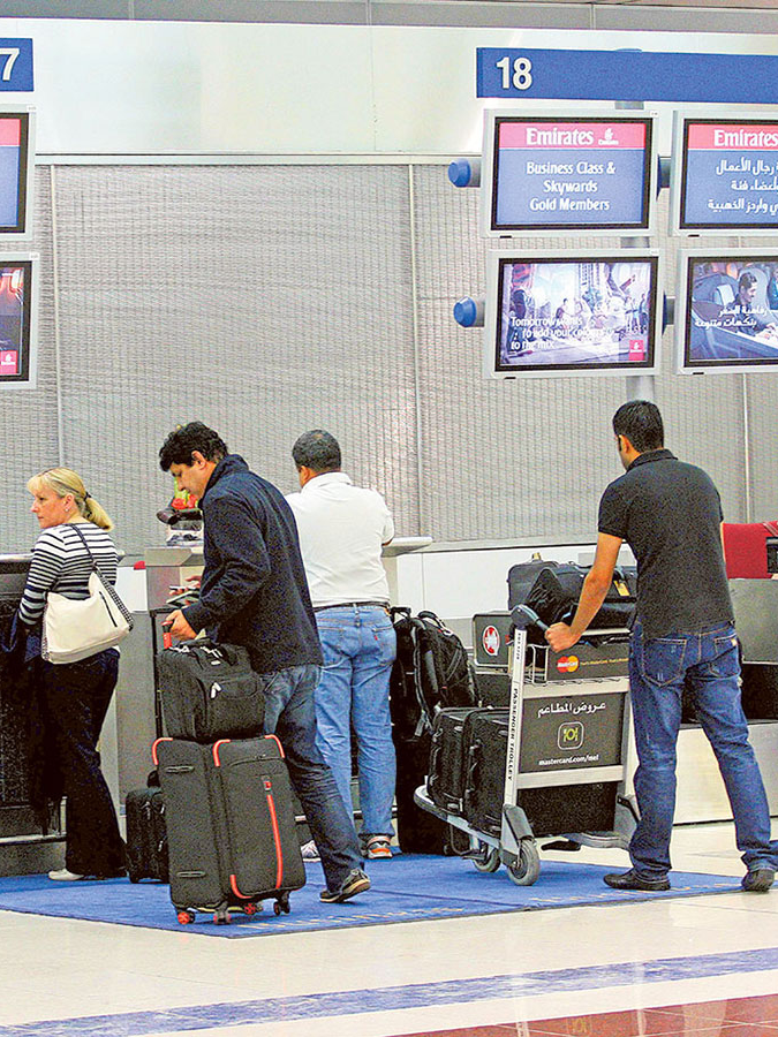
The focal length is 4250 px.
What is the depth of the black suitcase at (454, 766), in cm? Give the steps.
Endpoints: (455, 707), (443, 807)
Real size ≈ 34.7 cm
Size in pixels = sqrt((455 - 443)^2 + (807 - 707)^2) = 101 px
Depth = focal length * real size / size in pixels = 4250 * 34.7 / 101 = 1460.1 cm
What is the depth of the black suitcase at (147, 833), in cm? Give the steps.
Endpoints: (144, 787), (148, 880)
Real size ≈ 33.2 cm
Size in pixels = sqrt((148 - 144)^2 + (880 - 787)^2) = 93 px
Depth = focal length * real size / size in pixels = 4250 * 33.2 / 93 = 1517.2 cm
